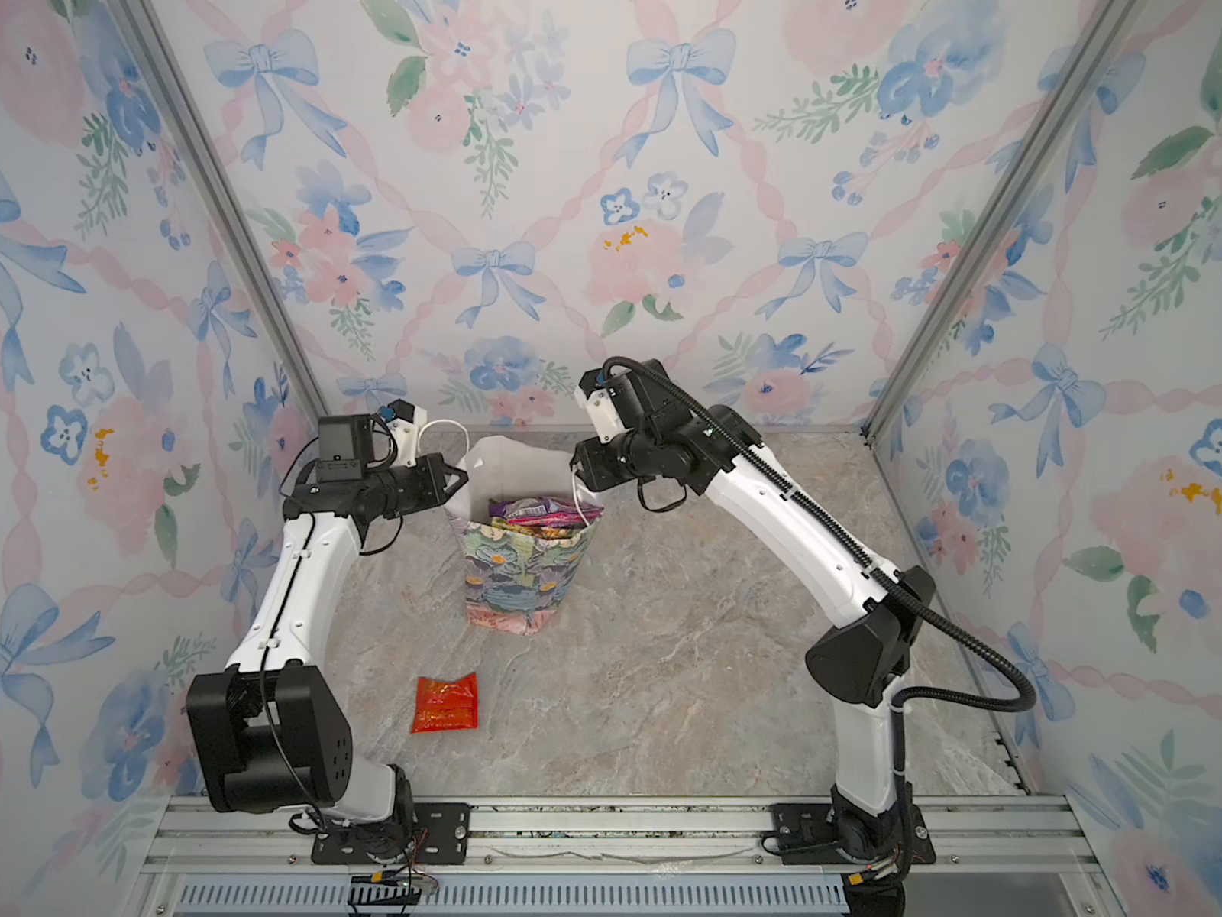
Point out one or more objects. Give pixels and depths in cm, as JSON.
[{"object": "small red snack packet", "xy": [439, 705], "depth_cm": 84.7}]
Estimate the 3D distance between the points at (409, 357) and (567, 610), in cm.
58.6
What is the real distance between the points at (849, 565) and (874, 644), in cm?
6.9
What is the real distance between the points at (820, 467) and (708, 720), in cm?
59.0
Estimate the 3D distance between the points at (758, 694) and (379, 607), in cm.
63.1
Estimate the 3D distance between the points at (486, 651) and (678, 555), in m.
0.378
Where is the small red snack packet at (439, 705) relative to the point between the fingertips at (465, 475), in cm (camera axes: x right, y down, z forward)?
-4.2, 34.1, 2.0
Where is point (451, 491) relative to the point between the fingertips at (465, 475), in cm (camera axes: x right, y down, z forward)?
-1.1, 2.3, -4.2
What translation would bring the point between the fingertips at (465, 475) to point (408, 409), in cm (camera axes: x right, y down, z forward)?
-6.3, -8.6, -7.0
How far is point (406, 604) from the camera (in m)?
0.969
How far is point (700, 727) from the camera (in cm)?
84.6
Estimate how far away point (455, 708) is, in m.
0.842
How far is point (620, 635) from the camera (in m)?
0.940
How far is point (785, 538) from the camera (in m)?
0.530
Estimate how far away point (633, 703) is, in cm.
86.9
